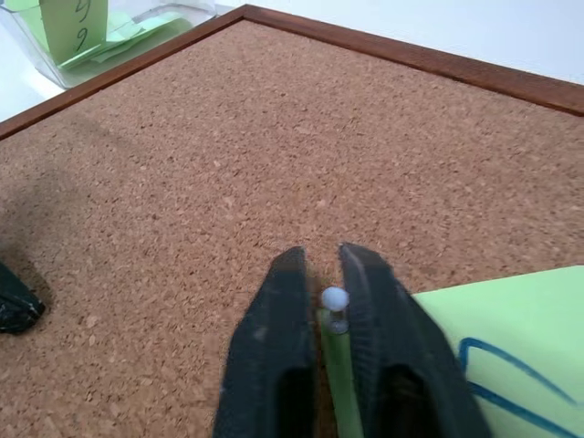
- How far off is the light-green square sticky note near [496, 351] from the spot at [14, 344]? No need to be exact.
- 6 inches.
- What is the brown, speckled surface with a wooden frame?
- It is a cork board.
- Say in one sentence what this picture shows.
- A dark gripper is at a small round-headed pin by the edge of a light green note on a wood-framed cork board.
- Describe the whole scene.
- A cork board with a reddish-brown wooden frame fills most of the view, with a white surface beyond it. The dark fingers of a gripper reach in from the bottom around a small pale pin, next to a light green note with blue marker strokes. A clear container holding more green paper sits at the top left, and a dark object is at the left edge.
